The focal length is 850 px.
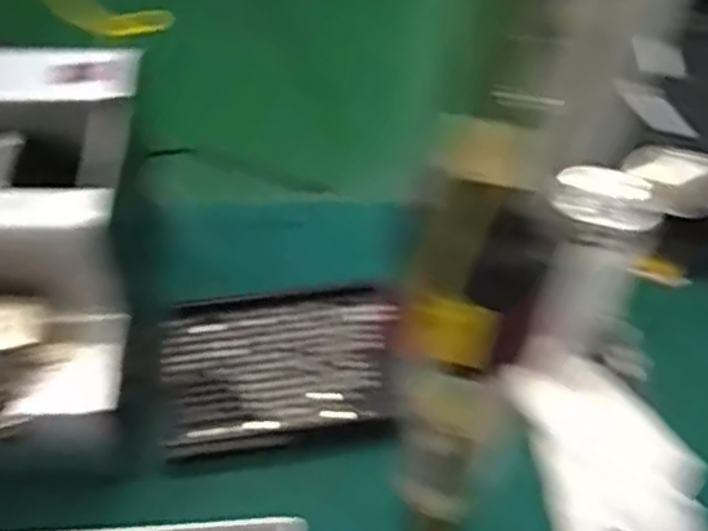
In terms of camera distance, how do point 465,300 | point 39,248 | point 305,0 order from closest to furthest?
point 465,300 < point 39,248 < point 305,0

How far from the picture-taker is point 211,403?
18.54 inches

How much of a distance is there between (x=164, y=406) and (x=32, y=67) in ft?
0.639

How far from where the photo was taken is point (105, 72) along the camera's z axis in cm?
42.4

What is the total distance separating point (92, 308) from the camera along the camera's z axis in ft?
1.357

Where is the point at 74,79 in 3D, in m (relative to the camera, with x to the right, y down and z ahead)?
(-0.143, -0.095, 0.424)

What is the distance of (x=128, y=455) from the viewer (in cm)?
45.7

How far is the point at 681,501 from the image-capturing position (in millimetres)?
453

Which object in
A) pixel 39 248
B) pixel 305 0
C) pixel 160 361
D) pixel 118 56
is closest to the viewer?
pixel 39 248

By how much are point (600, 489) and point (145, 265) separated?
287 mm

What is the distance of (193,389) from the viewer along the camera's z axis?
471mm

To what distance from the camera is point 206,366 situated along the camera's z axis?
47.8 centimetres

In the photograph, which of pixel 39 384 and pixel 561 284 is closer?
pixel 39 384

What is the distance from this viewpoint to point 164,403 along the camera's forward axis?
46.6cm

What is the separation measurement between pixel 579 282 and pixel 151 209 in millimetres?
259

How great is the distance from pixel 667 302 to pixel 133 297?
1.040 feet

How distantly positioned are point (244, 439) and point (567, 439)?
6.82 inches

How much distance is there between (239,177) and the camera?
564 millimetres

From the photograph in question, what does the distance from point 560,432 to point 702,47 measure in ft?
1.114

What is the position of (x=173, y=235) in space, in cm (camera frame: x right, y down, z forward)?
(-11.4, -1.9, 52.8)

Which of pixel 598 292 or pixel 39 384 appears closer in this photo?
pixel 39 384

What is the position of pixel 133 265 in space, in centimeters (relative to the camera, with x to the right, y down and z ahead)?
(-13.4, 0.0, 50.9)

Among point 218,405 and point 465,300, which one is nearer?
point 465,300
